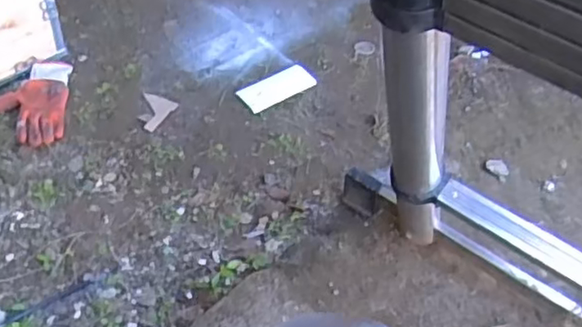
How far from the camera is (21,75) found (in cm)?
125.5

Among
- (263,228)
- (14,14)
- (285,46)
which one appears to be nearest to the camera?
(263,228)

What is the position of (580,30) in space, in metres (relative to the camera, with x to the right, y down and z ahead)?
(0.205, -0.094, 0.434)

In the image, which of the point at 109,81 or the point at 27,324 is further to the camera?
the point at 109,81

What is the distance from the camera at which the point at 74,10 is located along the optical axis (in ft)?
4.618

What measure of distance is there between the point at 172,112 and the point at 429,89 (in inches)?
27.61

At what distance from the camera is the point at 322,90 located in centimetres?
128.8

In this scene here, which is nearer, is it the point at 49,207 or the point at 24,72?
the point at 49,207

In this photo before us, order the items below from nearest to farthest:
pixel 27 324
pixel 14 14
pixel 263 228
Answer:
pixel 27 324, pixel 263 228, pixel 14 14

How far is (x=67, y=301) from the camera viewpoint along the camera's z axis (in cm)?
95.6

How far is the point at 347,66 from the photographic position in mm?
1326

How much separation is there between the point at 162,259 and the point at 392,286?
1.236ft

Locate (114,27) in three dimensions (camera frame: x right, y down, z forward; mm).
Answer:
(-399, -307, 1384)

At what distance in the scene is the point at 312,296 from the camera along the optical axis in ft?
3.110

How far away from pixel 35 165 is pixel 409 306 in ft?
2.346

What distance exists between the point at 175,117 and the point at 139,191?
0.635 feet

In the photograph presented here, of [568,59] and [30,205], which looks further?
[30,205]

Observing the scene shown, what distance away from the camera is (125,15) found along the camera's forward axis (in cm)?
141.3

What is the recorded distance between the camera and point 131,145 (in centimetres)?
117.2

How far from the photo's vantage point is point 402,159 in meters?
0.782

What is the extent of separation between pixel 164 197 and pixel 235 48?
423 mm

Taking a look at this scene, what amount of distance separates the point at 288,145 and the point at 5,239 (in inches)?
20.62

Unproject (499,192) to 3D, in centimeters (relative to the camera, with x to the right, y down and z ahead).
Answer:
(37.4, 5.2, 110.3)
